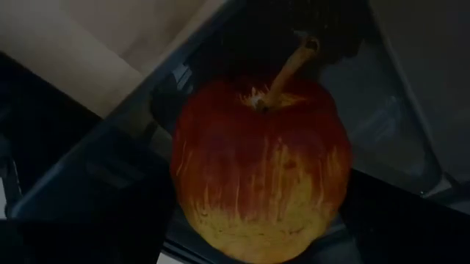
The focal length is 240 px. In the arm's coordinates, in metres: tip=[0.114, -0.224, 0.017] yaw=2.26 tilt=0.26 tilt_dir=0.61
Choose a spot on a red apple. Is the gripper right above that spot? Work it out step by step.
Red apple: pixel (261, 169)
Spot straight below the gripper: (258, 175)
Offset right in the image ≈ -0.002 m
Offset up in the image ≈ 0.026 m
Image right, in the arm's axes = (cos(yaw), sin(yaw)) = (cos(2.26), sin(2.26)) = (-0.636, 0.772)
Image up, in the arm's axes = (-sin(yaw), cos(yaw)) = (-0.772, -0.636)
Move = offset right × image right + offset up × image up = -0.002 × (-0.636, 0.772) + 0.026 × (-0.772, -0.636) = (-0.019, -0.018) m
Target = tip + move = (0.114, -0.224) + (-0.019, -0.018) = (0.095, -0.242) m
Length of the move = √((-0.019)² + (-0.018)²) = 0.026 m
Lined up (within 0.02 m)? 0.026 ≥ 0.02, so no
